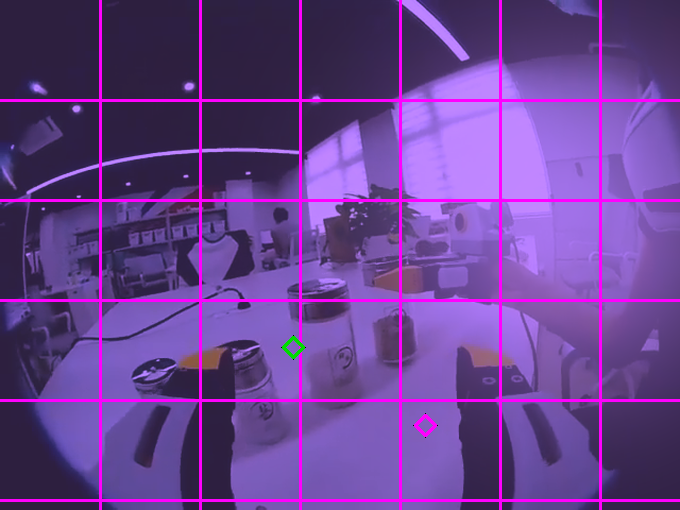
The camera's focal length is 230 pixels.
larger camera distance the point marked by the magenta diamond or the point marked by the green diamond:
The point marked by the green diamond.
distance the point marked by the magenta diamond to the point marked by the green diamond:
232 mm.
